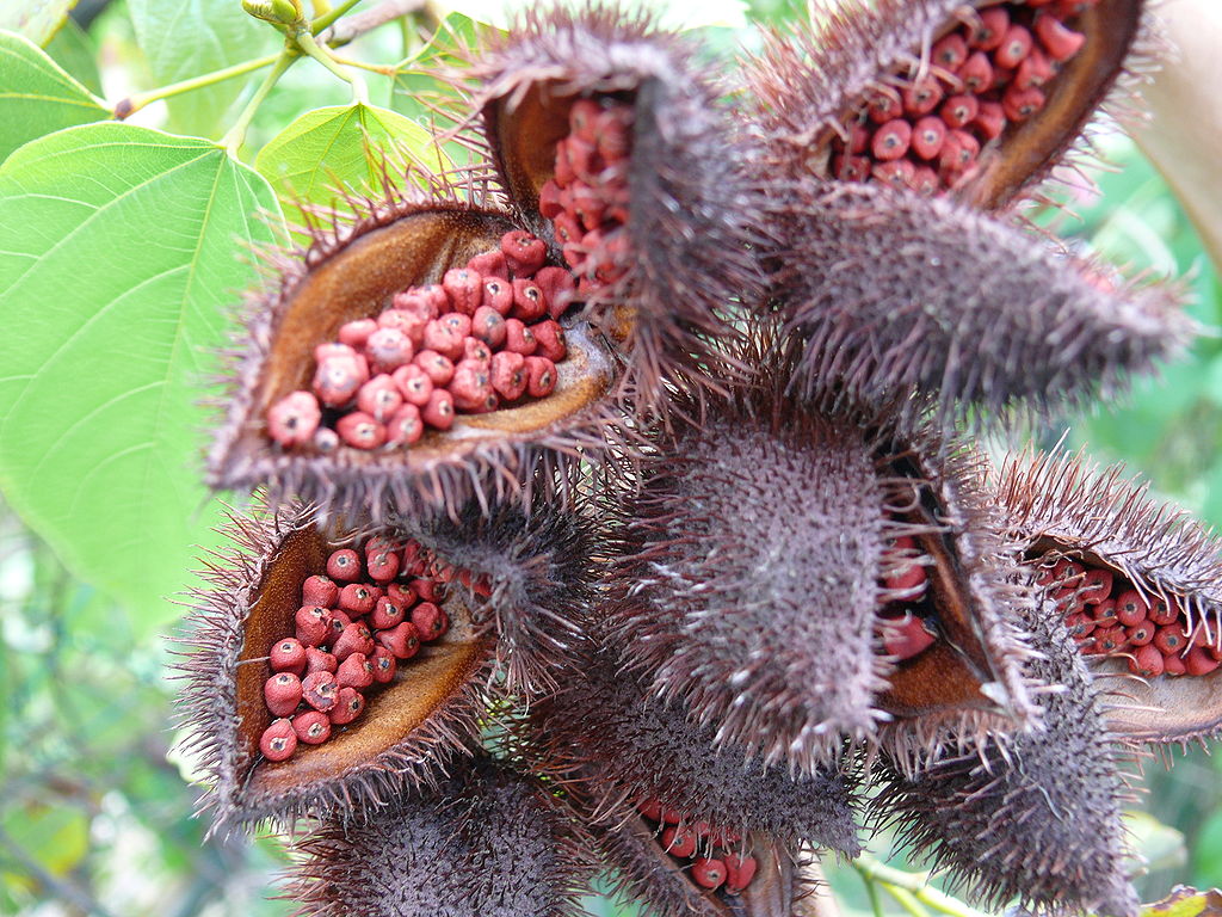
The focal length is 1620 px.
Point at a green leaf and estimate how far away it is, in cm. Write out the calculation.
Pixel: (340, 152)
Opposite edges: (254, 166), (427, 133)
Apparent span = √((427 − 254)² + (166 − 133)²) = 176 px
Real span ≈ 2.2 cm
Distance from the camera = focal length × real span ÷ apparent span = 1620 × 2.2 ÷ 176 = 20.3 cm
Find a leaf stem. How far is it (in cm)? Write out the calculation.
Pixel: (189, 85)
Opposite edges: (113, 110), (278, 55)
Apparent span = √((278 − 113)² + (110 − 55)²) = 174 px
Real span ≈ 2.2 cm
Distance from the camera = focal length × real span ÷ apparent span = 1620 × 2.2 ÷ 174 = 20.5 cm
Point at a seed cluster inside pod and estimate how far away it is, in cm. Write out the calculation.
Pixel: (437, 355)
Opposite edges: (275, 441), (573, 282)
Apparent span = √((573 − 275)² + (441 − 282)²) = 338 px
Real span ≈ 3.3 cm
Distance from the camera = focal length × real span ÷ apparent span = 1620 × 3.3 ÷ 338 = 15.8 cm
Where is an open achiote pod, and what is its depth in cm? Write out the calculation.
Pixel: (814, 580)
Opposite edges: (612, 500), (1016, 665)
Apparent span = √((1016 − 612)² + (665 − 500)²) = 436 px
Real span ≈ 4.3 cm
Distance from the camera = focal length × real span ÷ apparent span = 1620 × 4.3 ÷ 436 = 16.0 cm
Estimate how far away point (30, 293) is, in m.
0.20
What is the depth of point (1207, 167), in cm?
20.2
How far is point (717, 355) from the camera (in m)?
0.17
